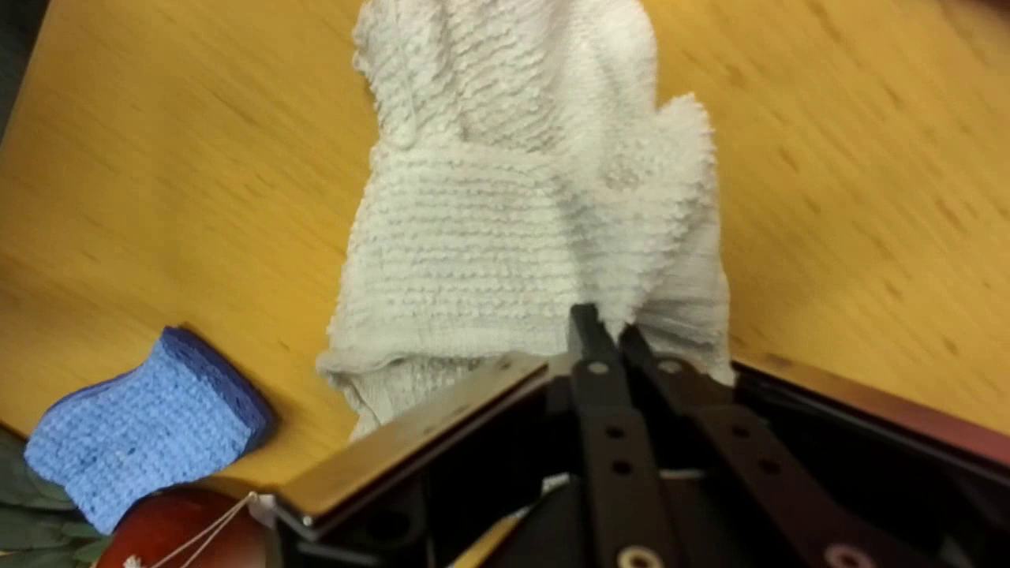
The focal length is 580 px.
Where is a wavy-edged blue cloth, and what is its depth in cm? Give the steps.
Location: (138, 435)
Edge pixels: (110, 379), (181, 483)
Span in the image = sqrt((181 - 110)^2 + (483 - 379)^2) = 126 px
True span ≈ 6.0 cm
Distance from the camera = focal length * true span / span in the image = 580 * 6.0 / 126 = 27.6 cm
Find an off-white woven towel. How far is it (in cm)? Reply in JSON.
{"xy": [506, 139], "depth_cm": 18.0}
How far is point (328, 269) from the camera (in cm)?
25.4
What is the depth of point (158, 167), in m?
0.236
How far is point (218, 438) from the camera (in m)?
0.271
